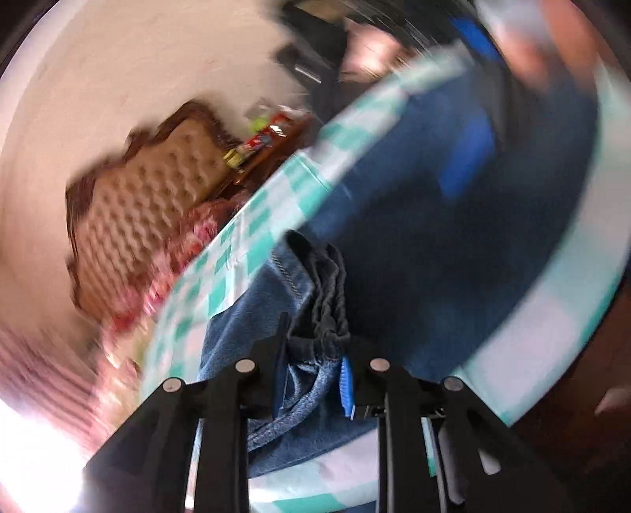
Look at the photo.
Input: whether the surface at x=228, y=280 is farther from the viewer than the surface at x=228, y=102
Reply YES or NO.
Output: NO
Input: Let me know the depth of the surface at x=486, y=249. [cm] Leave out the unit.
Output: 10.5
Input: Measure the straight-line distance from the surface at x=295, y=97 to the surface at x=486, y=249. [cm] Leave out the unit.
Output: 142.5
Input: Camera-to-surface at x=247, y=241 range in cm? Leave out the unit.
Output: 40.2
